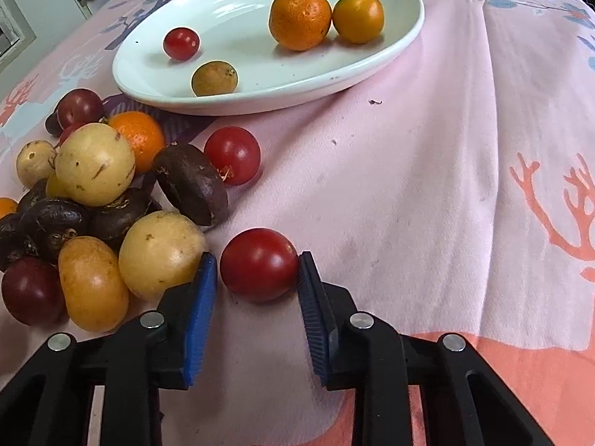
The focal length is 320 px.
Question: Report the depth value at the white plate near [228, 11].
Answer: 29.6 cm.

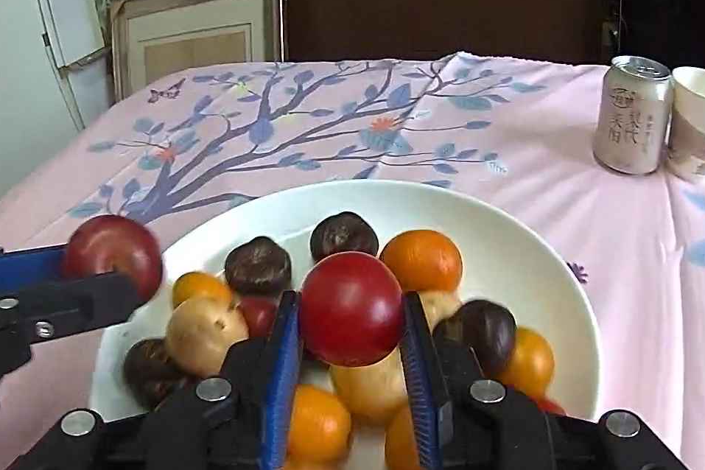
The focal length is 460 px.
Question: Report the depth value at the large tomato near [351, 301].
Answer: 11.3 cm.

